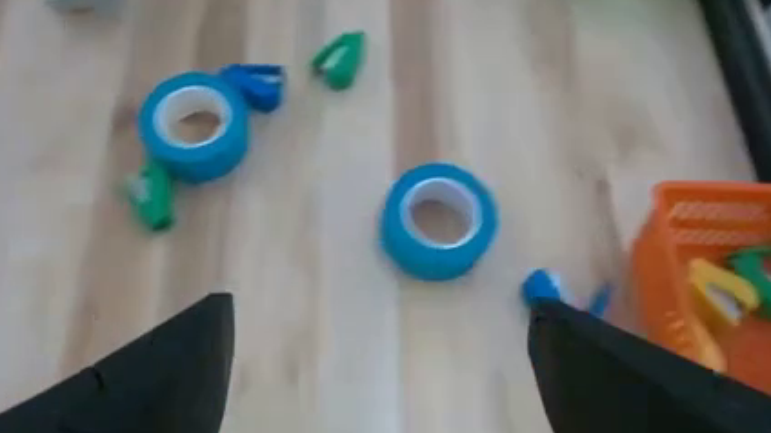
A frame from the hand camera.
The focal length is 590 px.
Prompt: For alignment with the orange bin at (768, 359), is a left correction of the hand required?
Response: No.

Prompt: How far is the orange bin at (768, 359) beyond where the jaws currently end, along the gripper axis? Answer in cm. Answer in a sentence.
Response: The gripper's remaining advance to be level with the orange bin at (768, 359) is 17 cm.

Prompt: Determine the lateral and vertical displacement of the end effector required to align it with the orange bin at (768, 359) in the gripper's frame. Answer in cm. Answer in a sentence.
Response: To line the gripper up with the orange bin at (768, 359) in its own frame, it should move 22 cm right and 12 cm down.

